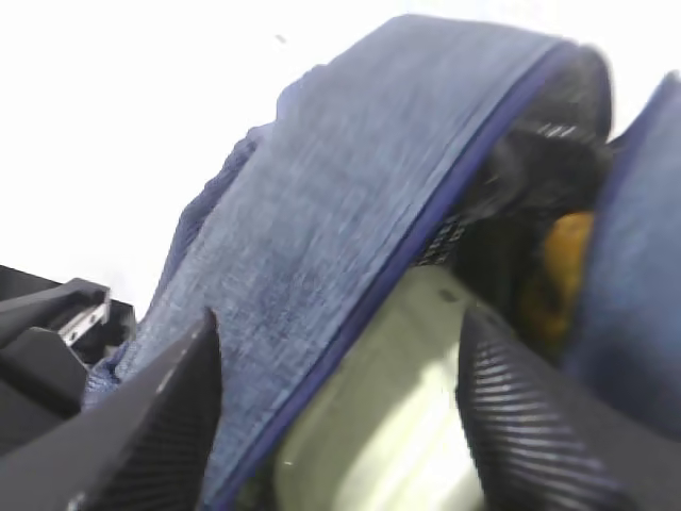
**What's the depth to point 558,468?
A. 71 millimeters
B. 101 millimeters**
A. 71 millimeters

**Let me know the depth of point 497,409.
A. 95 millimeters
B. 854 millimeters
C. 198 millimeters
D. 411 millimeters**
A. 95 millimeters

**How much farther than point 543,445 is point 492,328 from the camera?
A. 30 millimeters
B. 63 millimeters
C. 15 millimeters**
A. 30 millimeters

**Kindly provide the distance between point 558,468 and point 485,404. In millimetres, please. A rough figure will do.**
30 millimeters

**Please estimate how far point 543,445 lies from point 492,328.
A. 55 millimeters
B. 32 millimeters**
B. 32 millimeters

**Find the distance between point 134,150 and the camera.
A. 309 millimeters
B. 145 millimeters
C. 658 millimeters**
C. 658 millimeters

